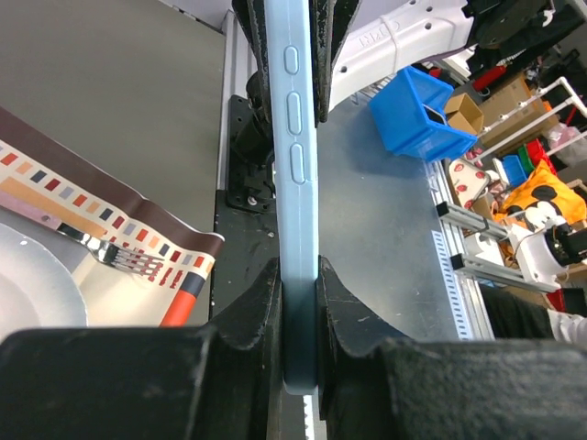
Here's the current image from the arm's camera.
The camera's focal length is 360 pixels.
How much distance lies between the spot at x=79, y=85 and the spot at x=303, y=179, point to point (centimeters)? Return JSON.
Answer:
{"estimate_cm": 43.0}
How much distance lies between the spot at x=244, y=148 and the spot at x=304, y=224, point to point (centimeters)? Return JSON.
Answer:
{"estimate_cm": 40.1}
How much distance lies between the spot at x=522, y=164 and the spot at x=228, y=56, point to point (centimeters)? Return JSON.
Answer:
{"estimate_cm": 297.8}
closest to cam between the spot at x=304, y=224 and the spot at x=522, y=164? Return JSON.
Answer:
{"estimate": "spot at x=304, y=224"}
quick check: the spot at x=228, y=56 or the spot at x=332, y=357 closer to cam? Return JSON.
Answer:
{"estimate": "spot at x=332, y=357"}
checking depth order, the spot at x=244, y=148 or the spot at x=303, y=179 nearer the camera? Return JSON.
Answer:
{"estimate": "spot at x=303, y=179"}
